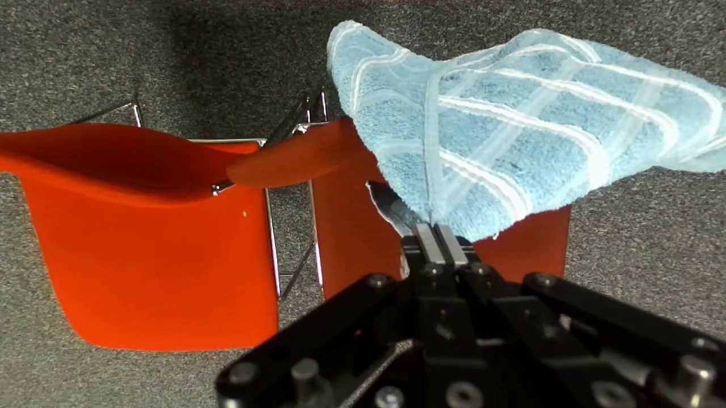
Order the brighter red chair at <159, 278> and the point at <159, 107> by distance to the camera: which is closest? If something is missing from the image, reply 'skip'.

Going with the brighter red chair at <159, 278>.

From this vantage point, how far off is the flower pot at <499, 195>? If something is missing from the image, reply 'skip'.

skip

